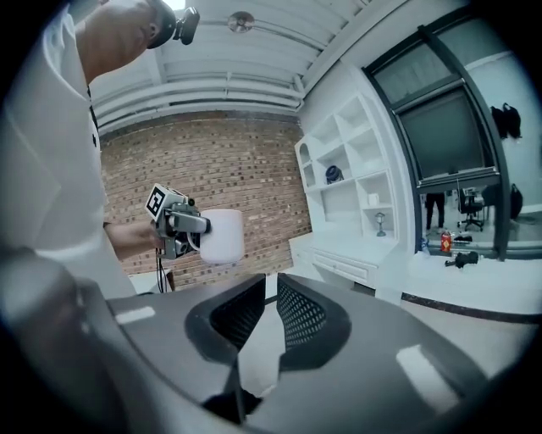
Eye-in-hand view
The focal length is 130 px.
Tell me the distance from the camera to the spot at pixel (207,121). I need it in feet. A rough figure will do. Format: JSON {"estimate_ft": 4}
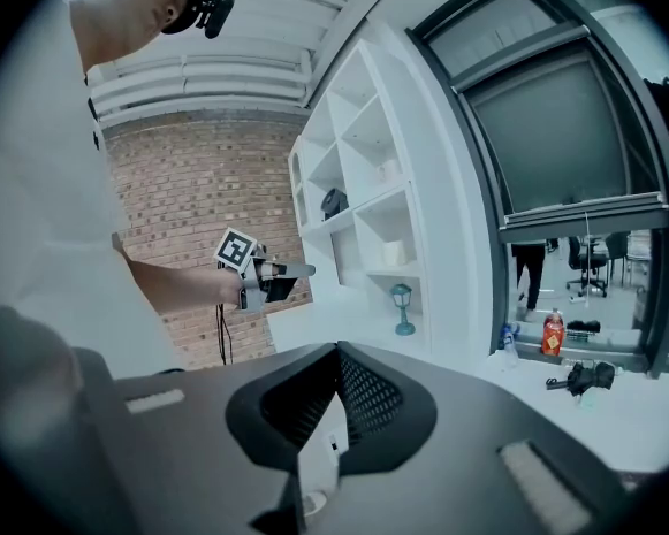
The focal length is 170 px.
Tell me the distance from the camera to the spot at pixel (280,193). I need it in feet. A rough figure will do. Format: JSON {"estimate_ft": 4}
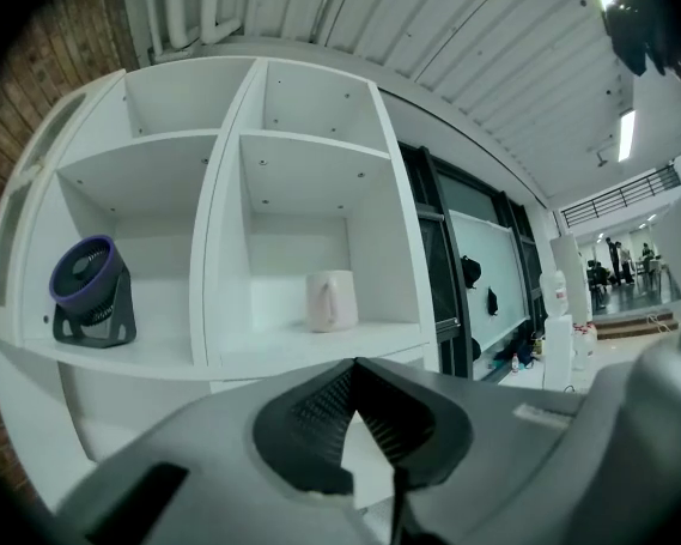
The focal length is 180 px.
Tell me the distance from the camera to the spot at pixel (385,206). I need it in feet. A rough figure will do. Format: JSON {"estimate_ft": 1}
